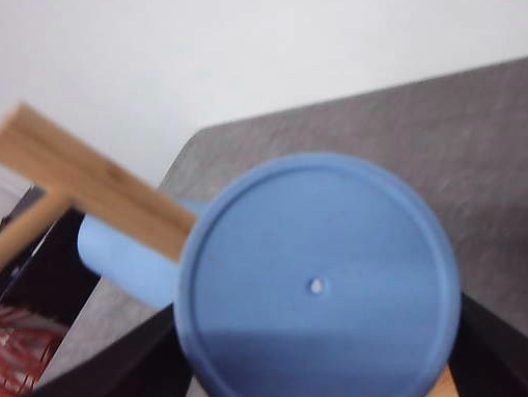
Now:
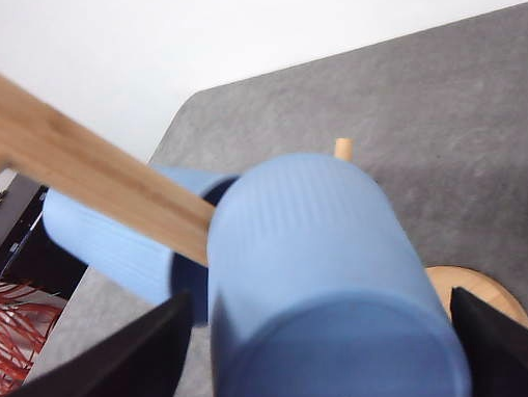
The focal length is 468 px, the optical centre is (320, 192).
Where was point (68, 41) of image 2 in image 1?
[83, 77]
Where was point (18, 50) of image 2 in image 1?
[32, 83]
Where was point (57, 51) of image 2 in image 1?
[71, 86]
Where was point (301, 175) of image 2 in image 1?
moved
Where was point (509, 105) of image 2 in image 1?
[494, 152]
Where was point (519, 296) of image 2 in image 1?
hidden
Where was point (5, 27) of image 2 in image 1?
[22, 62]
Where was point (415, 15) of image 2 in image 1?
[410, 66]
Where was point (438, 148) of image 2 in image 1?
[429, 188]
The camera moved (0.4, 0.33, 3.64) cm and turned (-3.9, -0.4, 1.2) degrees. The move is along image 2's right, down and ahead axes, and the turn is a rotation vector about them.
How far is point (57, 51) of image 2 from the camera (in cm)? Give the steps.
Same point in image 1: (71, 86)
Lens distortion: small
Without the rotation = (71, 86) rotated by (3.9, 0.4, -1.2) degrees = (68, 58)
Disparity in x = 68 - 57 = 11 px
Pixels from centre = 68 - 320 = -252 px
Depth = (focal length * move right - pixels from centre * move ahead) / disparity = (468 * 0.4 - (-252) * 3.64) / 11 = (187.2 - (-917.28)) / 11 = 1104.48 / 11 = 100.4 cm
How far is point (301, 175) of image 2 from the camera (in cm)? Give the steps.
Same point in image 1: it moved, so can't triangulate
Estimated depth: about 13.1 cm
